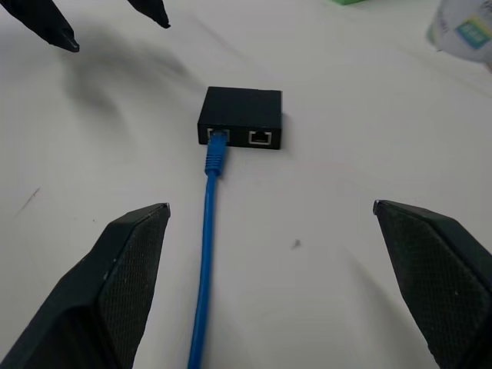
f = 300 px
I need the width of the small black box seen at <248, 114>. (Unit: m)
roughly 0.053 meters

